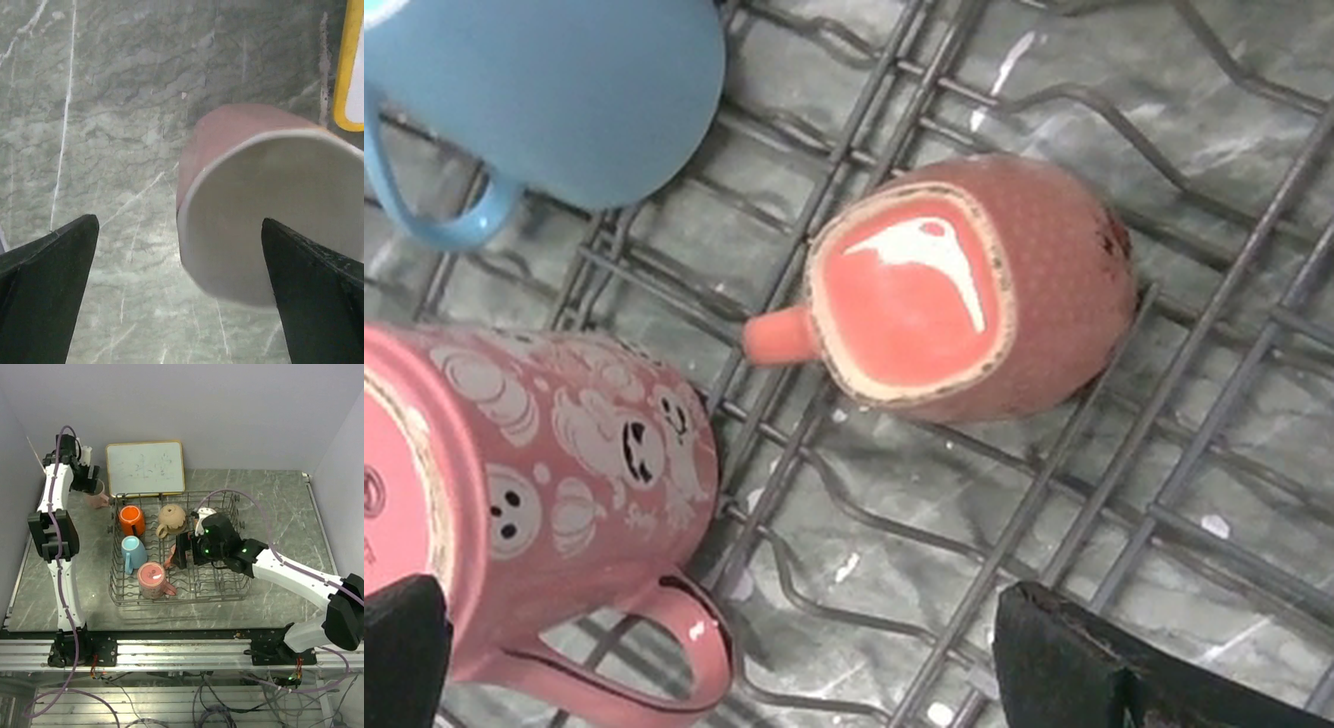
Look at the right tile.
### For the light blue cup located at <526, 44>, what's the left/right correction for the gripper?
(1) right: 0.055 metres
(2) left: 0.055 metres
(2) left: 0.055 metres

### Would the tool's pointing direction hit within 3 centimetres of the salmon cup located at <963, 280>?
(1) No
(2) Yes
(1) No

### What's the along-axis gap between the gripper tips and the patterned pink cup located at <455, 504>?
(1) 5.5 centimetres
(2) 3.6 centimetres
(2) 3.6 centimetres

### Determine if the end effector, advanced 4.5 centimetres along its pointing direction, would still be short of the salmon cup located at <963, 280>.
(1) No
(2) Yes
(2) Yes

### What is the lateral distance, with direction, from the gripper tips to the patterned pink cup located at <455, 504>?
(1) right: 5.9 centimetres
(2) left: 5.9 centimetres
(2) left: 5.9 centimetres

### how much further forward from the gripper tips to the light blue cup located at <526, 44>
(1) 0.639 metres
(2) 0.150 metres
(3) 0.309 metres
(2) 0.150 metres

